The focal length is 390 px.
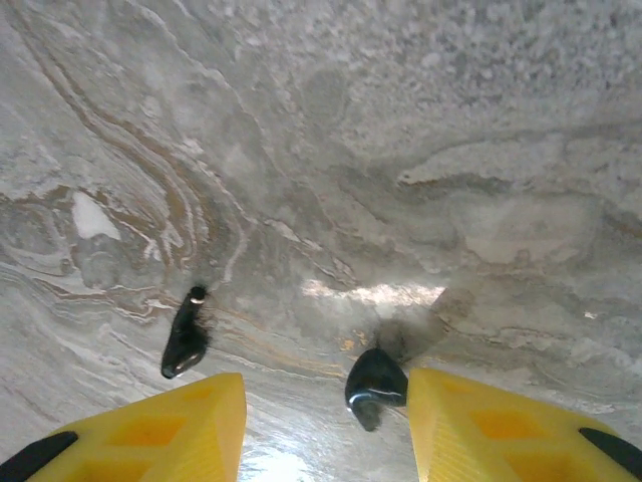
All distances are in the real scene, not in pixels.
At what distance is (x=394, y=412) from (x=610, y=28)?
103 millimetres

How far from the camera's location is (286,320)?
11.7 centimetres

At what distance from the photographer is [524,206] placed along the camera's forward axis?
0.078m

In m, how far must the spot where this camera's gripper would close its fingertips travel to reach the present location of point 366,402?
0.015

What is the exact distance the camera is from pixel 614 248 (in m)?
0.074

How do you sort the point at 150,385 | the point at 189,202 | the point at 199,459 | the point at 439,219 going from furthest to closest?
the point at 150,385, the point at 189,202, the point at 439,219, the point at 199,459

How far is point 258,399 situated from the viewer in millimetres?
140

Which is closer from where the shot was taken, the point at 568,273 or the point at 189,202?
the point at 568,273

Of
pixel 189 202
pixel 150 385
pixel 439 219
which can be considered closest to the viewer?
pixel 439 219

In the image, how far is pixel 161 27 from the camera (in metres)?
0.093

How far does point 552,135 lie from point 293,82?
0.174 feet

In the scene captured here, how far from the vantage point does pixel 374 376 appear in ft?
0.328

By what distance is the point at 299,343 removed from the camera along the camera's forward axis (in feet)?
0.392

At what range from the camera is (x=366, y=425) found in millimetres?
113

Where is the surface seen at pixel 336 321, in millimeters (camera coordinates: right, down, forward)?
(4, 22, 110)

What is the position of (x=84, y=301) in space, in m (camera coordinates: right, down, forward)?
(-0.098, 0.025, 0.160)

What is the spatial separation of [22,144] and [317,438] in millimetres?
144

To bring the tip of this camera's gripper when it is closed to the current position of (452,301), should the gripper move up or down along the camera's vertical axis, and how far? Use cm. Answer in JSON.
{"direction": "up", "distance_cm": 2.1}

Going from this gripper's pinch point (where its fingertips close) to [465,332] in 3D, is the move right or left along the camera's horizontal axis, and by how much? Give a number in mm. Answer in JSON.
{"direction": "right", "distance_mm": 34}

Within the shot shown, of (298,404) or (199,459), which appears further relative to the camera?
(298,404)

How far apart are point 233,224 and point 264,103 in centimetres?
3.5

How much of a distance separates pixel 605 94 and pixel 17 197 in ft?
0.603

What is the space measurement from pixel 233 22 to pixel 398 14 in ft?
0.121

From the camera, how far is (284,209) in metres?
0.101

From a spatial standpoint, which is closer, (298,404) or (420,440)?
(420,440)

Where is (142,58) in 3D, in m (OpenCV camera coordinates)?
(-0.046, -0.047, 0.099)

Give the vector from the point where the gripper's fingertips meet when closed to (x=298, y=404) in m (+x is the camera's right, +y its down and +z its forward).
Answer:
(-0.009, 0.019, 0.038)
